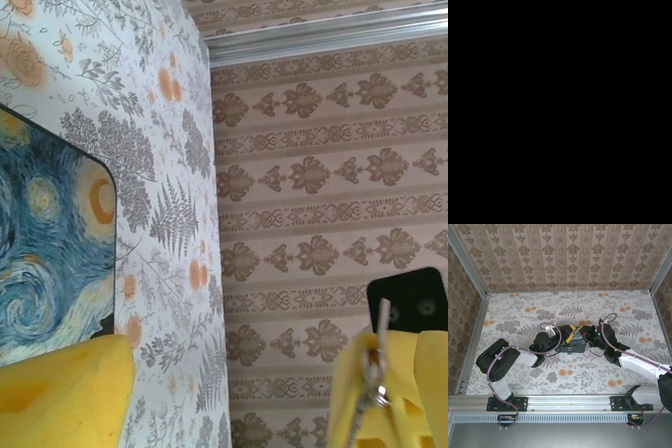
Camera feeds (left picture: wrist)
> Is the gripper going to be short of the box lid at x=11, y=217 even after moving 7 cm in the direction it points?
no
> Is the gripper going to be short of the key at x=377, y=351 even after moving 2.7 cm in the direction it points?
no
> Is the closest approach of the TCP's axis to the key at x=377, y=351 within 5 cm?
yes
